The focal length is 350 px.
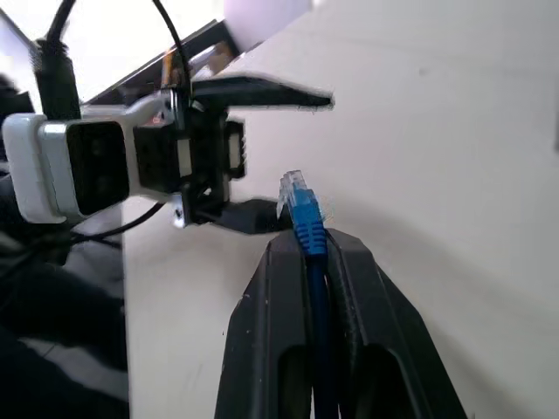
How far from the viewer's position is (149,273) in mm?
307

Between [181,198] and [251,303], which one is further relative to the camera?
[181,198]

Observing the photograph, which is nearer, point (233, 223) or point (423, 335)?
point (423, 335)

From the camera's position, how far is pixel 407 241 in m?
0.213

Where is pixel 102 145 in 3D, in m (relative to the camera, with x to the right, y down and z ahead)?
(-0.078, -0.029, 0.155)

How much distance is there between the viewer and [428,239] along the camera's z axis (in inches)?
8.17

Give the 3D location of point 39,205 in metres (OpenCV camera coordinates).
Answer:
(-0.099, -0.001, 0.143)

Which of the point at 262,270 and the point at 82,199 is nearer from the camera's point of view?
the point at 262,270

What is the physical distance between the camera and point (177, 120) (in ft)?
0.571

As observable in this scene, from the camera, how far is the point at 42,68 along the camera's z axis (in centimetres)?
15.1

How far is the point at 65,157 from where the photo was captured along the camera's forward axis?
0.138 m

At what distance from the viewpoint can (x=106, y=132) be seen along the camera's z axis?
0.157 metres

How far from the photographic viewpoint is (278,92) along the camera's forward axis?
166 mm

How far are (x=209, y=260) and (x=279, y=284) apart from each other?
0.721 ft

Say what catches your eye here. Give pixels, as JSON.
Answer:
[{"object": "blue ethernet cable", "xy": [307, 228]}]

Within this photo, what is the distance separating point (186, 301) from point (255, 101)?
0.164 m

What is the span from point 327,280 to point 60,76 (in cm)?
15.2
